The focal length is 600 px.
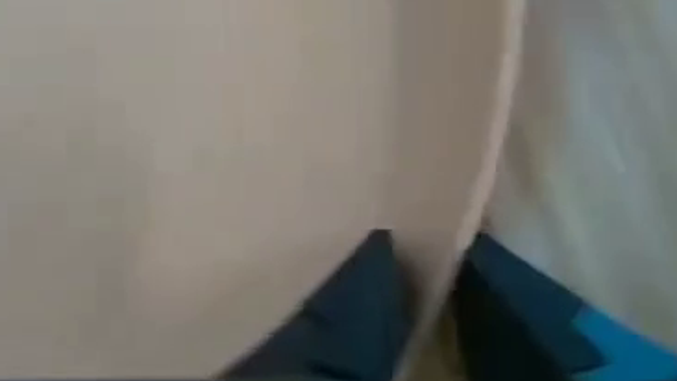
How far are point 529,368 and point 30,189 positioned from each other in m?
0.10

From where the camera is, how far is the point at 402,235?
9.9cm

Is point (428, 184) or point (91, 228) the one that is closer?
point (428, 184)

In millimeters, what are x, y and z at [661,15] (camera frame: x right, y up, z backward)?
(53, 29, -94)

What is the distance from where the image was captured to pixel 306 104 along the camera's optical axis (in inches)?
4.28

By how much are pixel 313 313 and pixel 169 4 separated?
0.07 m

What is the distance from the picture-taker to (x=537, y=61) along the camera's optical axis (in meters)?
0.10

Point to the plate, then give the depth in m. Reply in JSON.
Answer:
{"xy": [123, 58], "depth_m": 0.119}

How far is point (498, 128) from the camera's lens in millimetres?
93

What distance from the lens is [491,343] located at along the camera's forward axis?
81 millimetres

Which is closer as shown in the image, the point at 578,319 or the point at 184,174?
the point at 578,319

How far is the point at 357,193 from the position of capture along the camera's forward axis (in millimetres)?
105

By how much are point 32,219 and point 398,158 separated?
74 millimetres

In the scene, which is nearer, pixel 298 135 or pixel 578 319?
pixel 578 319

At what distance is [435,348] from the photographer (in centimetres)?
9.9

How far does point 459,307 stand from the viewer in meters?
0.10

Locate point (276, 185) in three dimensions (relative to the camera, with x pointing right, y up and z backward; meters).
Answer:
(-0.011, 0.001, -0.109)

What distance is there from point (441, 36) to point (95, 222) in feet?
0.24
